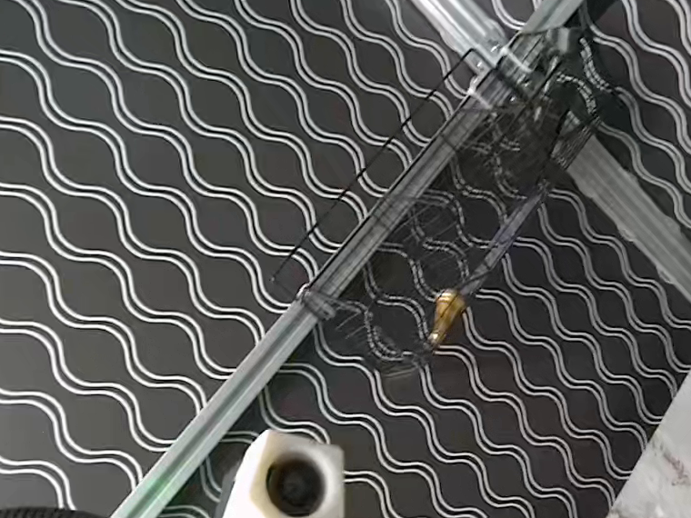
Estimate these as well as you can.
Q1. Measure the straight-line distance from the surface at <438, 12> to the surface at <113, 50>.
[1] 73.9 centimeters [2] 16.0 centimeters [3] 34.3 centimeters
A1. [3]

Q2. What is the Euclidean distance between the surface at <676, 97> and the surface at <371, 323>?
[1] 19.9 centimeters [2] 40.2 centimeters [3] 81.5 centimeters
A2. [2]

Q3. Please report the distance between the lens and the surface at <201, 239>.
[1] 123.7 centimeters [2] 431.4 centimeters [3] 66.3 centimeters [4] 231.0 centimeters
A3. [3]

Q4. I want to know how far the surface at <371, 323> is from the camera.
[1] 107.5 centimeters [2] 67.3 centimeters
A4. [2]

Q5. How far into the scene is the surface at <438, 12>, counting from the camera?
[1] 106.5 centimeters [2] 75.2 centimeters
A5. [2]

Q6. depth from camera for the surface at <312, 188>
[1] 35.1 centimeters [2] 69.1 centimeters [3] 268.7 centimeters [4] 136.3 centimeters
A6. [2]

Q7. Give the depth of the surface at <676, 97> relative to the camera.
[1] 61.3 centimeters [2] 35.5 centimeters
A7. [1]

